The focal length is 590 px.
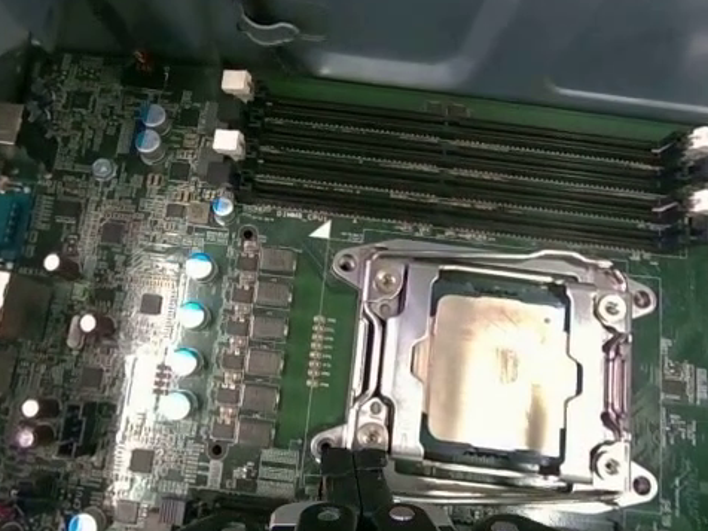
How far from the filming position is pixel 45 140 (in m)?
0.179

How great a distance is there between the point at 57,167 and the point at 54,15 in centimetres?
4.9

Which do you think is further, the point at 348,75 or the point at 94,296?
the point at 348,75

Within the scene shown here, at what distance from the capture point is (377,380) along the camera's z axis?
0.177 meters

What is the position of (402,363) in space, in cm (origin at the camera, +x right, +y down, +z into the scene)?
(1.4, 2.9, 17.7)

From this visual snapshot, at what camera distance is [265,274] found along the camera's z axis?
0.181 meters

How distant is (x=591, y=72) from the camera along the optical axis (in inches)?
7.28

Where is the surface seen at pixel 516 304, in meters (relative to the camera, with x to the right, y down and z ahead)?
(0.049, 0.011, 0.181)

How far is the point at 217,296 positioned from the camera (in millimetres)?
181

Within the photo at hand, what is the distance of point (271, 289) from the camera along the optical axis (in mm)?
176

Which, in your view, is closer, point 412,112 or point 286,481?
point 286,481

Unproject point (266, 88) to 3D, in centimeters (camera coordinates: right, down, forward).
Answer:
(-2.8, -5.7, 18.6)

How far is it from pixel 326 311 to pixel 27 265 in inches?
3.71

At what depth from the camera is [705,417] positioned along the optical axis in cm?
18.8

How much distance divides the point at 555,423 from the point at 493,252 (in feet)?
0.176

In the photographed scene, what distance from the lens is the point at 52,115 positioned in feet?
0.613

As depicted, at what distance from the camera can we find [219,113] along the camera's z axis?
6.86 inches

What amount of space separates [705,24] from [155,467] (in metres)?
0.194

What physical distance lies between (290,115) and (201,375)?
8.7cm

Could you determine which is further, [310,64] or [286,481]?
[310,64]

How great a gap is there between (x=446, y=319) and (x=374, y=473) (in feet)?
0.177
